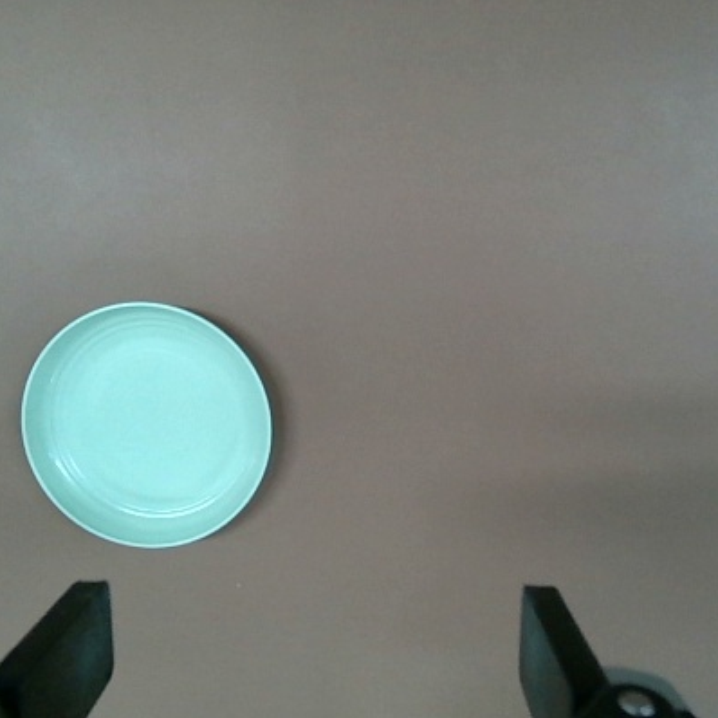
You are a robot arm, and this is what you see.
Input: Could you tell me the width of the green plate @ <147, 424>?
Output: 198mm wide.
